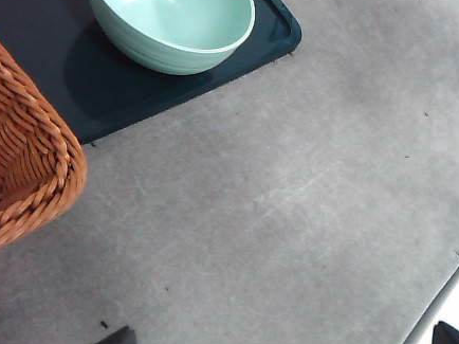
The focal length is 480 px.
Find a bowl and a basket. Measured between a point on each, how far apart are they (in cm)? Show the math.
Bowl: at (178, 20), depth ~ 39.6 cm
Basket: at (11, 157), depth ~ 26.6 cm
Gap across the image ~ 14.4 cm
Depth gap = 39.6 - 26.6 = 13.0 cm
Straight-line distance = sqrt(gap across the image**2 + depth gap**2) = sqrt(14.4**2 + 13.0**2) = 19.4 cm
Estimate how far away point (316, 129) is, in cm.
43.2
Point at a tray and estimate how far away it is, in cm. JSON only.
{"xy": [98, 89], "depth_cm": 34.1}
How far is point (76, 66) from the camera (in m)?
0.34
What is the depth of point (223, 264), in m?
0.34
